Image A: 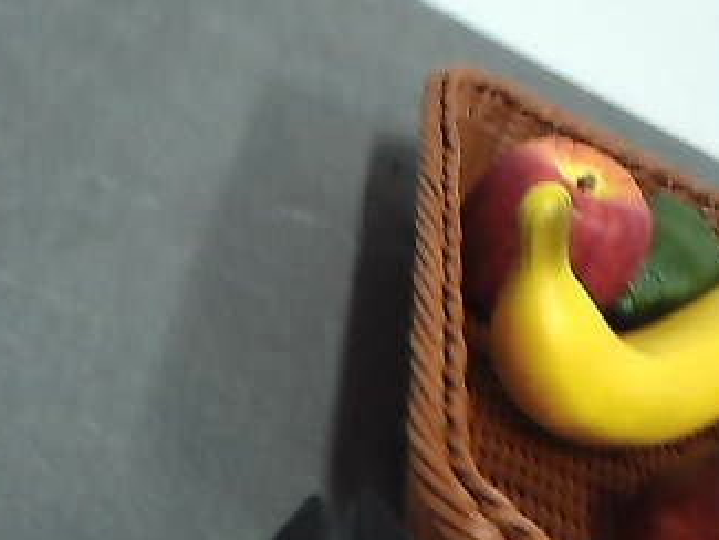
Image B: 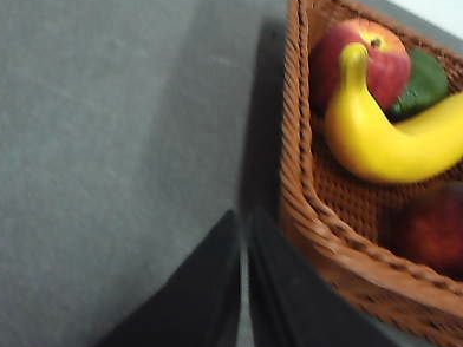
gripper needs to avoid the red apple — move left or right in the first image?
left
